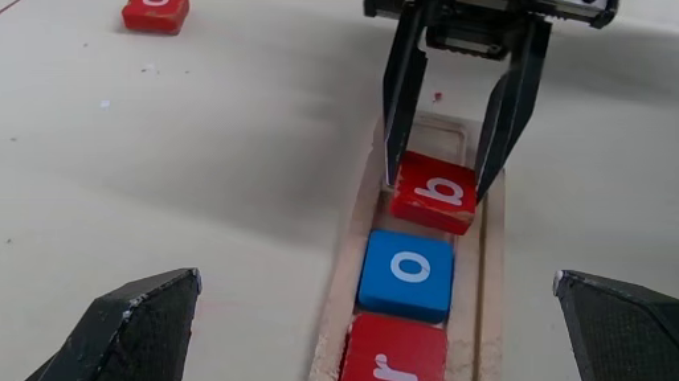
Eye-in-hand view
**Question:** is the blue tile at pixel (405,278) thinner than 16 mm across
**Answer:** no

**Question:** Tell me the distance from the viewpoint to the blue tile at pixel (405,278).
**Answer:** Close to 181 mm.

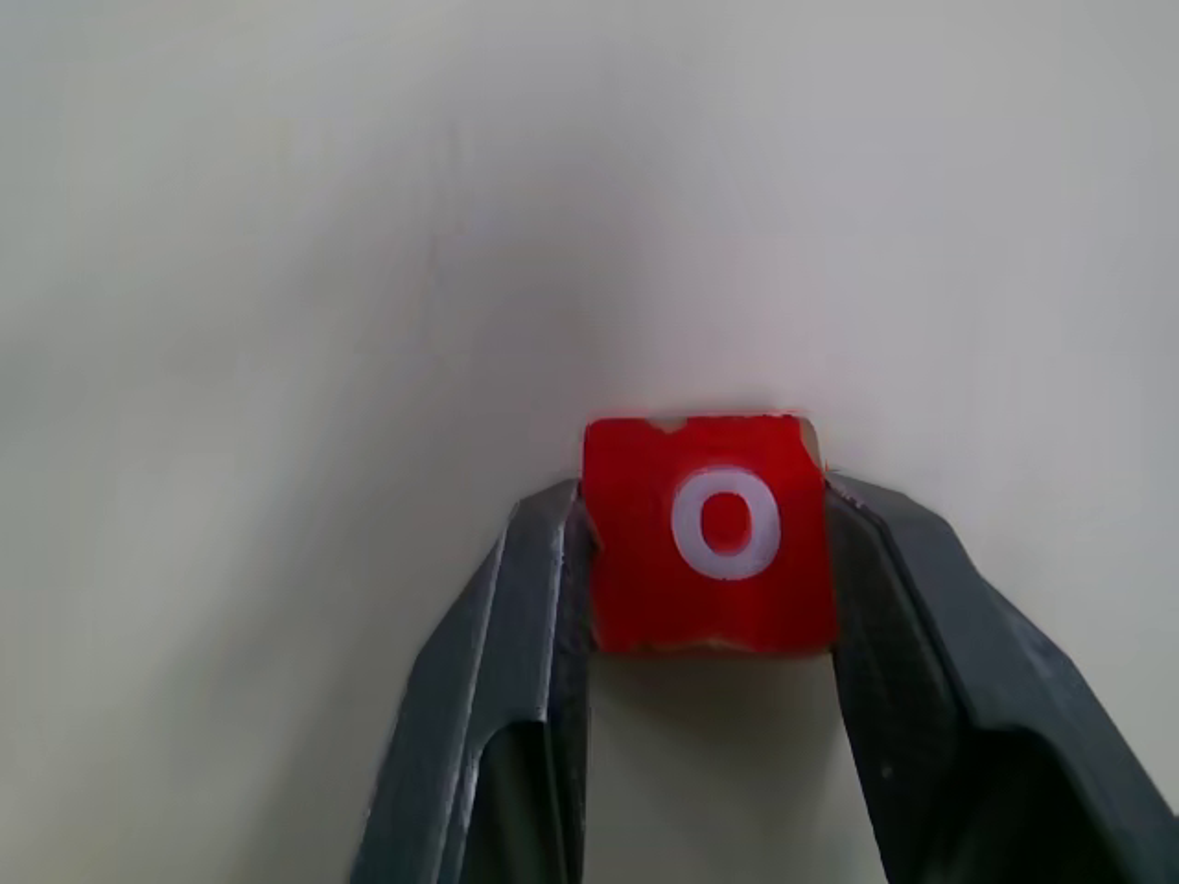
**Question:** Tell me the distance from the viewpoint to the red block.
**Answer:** Close to 91 mm.

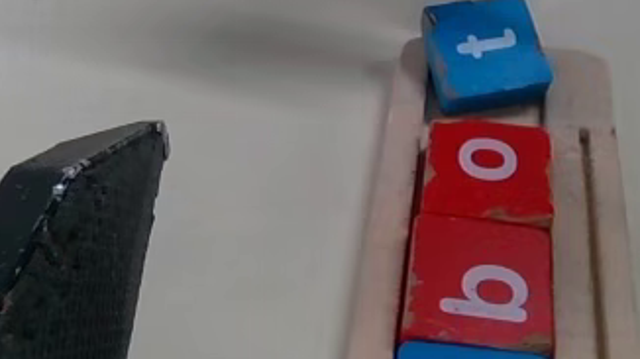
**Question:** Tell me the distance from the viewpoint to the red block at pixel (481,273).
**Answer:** Close to 166 mm.

